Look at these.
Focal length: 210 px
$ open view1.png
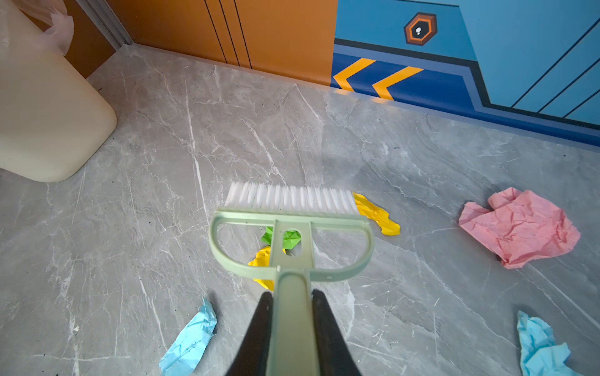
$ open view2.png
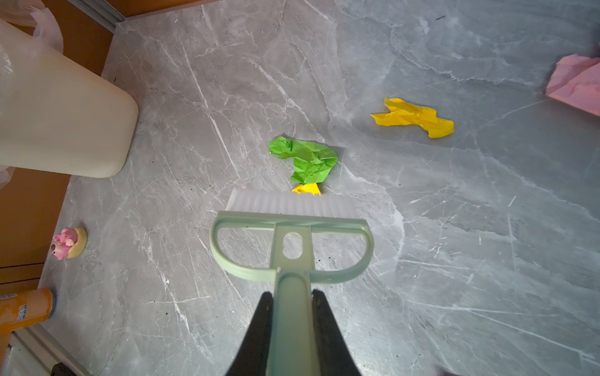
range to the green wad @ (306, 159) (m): 0.283
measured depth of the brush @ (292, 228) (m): 0.112
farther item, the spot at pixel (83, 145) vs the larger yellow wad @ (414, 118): spot at pixel (83, 145)
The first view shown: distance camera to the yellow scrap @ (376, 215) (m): 0.307
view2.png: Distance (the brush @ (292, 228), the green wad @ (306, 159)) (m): 0.179
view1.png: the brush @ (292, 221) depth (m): 0.114
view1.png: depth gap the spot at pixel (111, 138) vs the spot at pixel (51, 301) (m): 0.130
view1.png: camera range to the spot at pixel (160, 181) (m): 0.375
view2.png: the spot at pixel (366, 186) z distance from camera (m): 0.264
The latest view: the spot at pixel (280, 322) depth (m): 0.073
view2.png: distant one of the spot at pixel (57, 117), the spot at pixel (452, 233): spot at pixel (57, 117)
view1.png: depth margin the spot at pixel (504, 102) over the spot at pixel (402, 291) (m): 0.093
